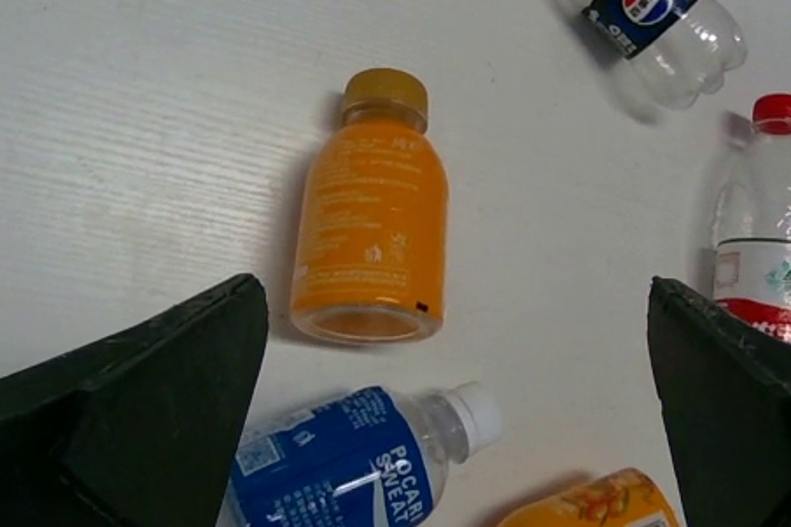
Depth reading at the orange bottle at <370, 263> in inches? 10.3 inches.
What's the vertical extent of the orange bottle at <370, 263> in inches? 2.9 inches.
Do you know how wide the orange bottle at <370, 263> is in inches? 2.3 inches.
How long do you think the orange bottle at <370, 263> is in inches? 4.8 inches.
